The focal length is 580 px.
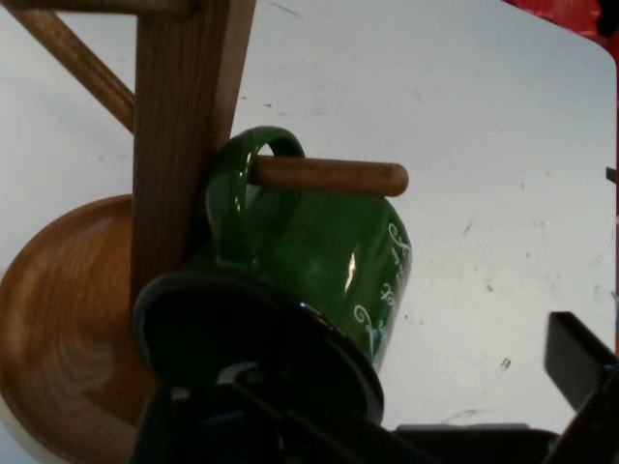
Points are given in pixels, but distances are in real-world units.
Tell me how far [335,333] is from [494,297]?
22.5 cm

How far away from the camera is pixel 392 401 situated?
12.21 inches

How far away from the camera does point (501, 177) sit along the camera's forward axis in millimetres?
438

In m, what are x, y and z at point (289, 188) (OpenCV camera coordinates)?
(-0.006, -0.014, 0.182)

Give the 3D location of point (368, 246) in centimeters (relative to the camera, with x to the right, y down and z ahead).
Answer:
(2.0, 0.5, 20.2)

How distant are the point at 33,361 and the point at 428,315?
0.213m

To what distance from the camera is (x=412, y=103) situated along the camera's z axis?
0.464 m

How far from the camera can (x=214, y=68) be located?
16.0cm

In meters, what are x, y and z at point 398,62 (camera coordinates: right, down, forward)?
(0.075, -0.142, 0.493)

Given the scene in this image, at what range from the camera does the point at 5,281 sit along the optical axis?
0.291 metres

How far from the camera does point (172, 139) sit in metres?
0.183

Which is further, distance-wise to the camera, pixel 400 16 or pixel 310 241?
pixel 400 16

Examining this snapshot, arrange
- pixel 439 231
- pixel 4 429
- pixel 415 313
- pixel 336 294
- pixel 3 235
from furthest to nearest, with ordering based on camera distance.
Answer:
1. pixel 439 231
2. pixel 415 313
3. pixel 3 235
4. pixel 4 429
5. pixel 336 294

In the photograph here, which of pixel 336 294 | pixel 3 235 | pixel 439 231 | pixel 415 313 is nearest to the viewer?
pixel 336 294

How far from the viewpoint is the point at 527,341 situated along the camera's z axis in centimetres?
35.5

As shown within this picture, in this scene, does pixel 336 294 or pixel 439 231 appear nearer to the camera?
pixel 336 294

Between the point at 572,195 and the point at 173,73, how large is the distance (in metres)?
0.368

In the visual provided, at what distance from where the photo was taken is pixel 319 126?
1.387 ft

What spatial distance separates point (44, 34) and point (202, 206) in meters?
0.072

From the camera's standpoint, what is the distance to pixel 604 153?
0.488 meters

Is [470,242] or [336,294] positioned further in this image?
[470,242]

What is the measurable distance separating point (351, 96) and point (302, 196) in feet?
0.879

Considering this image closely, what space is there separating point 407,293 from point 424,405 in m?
0.069
